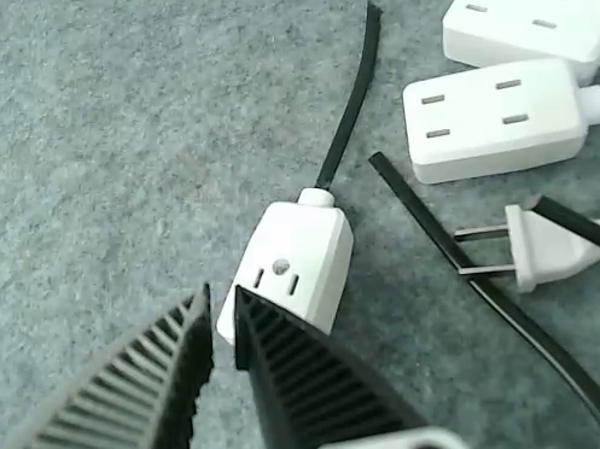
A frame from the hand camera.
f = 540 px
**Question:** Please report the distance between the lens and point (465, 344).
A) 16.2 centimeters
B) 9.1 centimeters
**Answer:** A)

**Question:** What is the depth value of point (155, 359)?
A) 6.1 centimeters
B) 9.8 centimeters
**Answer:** B)

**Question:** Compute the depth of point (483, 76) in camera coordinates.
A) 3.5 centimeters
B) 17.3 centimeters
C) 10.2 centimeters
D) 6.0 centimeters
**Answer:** B)

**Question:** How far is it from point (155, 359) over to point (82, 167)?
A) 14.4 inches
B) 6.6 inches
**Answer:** B)

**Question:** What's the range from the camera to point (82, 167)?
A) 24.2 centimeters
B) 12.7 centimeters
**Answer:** A)

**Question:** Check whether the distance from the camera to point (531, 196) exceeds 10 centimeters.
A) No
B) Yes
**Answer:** B)

